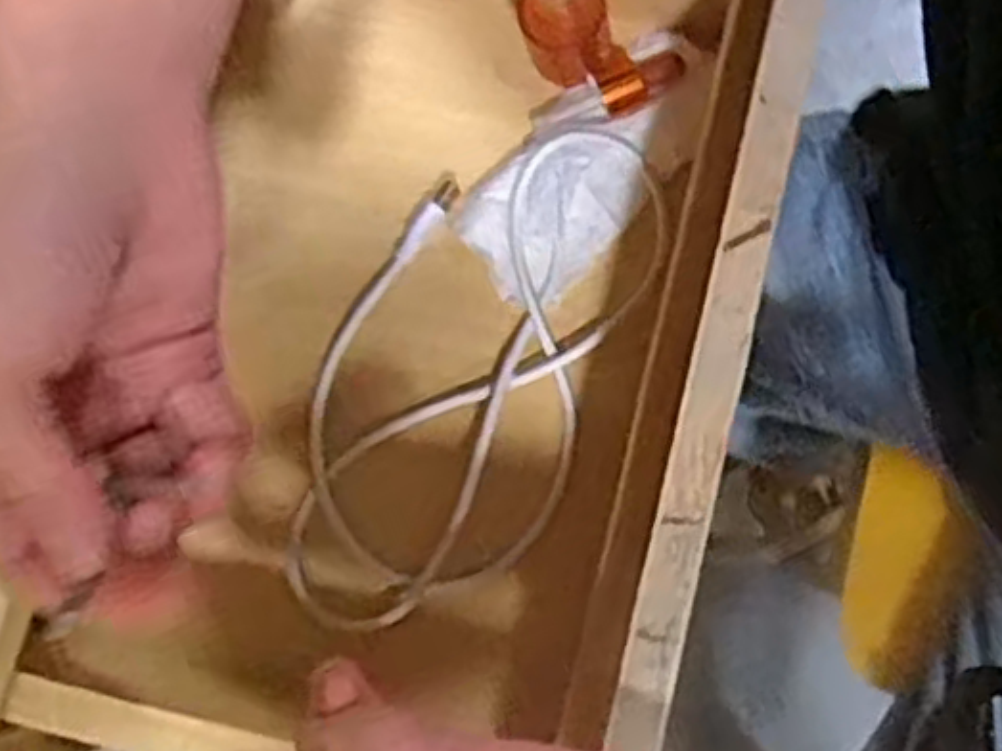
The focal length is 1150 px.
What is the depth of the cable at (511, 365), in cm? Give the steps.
Endpoints: (581, 118), (356, 633)
Physical span ≈ 23.6 cm
Span in the image = √((581 − 356)² + (633 − 118)²) = 562 px
Distance from the camera = focal length × physical span / span in the image = 1150 × 23.6 / 562 = 48.3 cm
